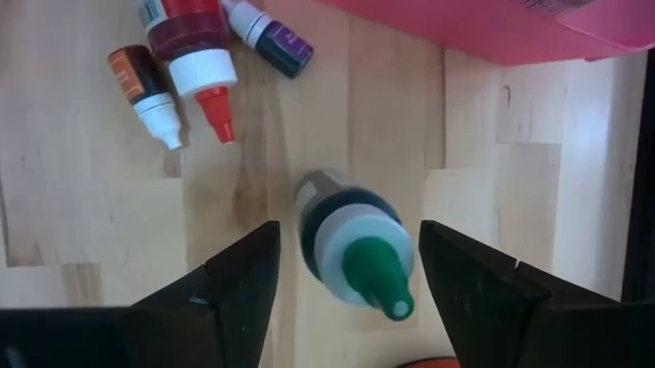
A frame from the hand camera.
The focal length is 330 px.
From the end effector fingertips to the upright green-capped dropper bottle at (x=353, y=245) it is 1.8 cm.
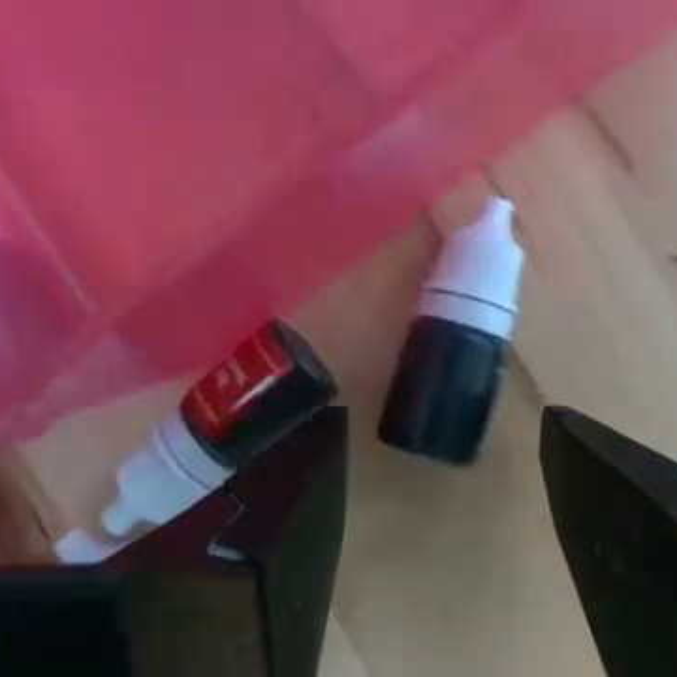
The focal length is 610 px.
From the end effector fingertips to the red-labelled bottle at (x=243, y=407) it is 3.9 cm.
